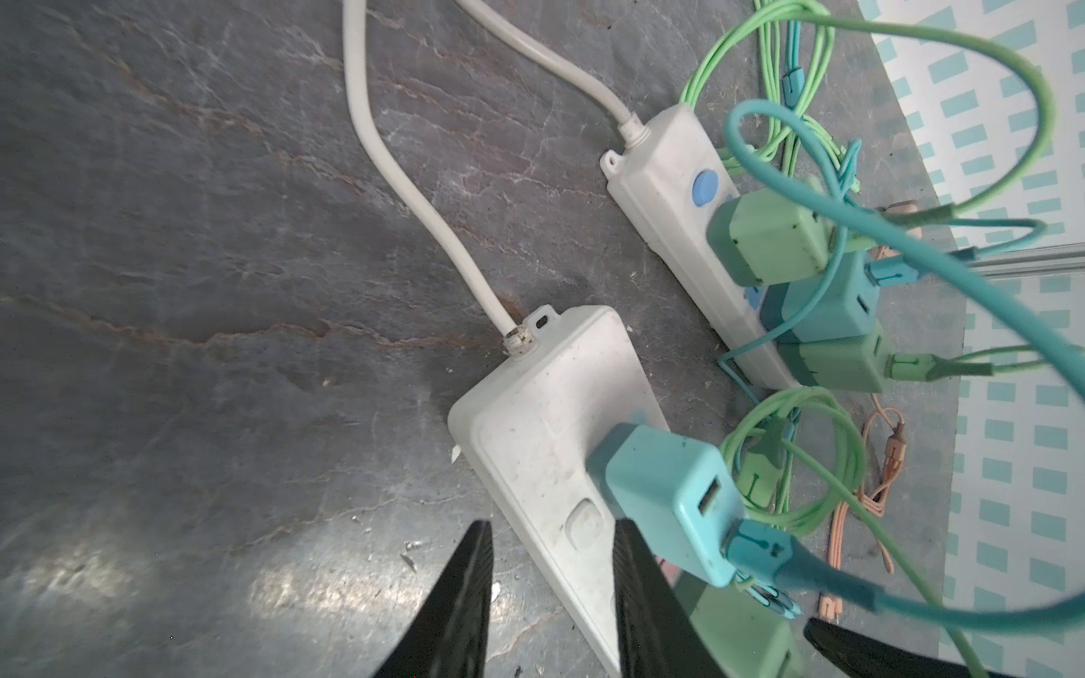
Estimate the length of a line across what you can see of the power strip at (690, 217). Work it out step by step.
Real span: about 12.7 cm
Endpoints: (643, 139), (761, 335)
Apparent span = sqrt((761 - 643)^2 + (335 - 139)^2) = 229 px
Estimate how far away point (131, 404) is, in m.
0.102
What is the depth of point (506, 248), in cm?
16.5
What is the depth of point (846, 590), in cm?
9.5
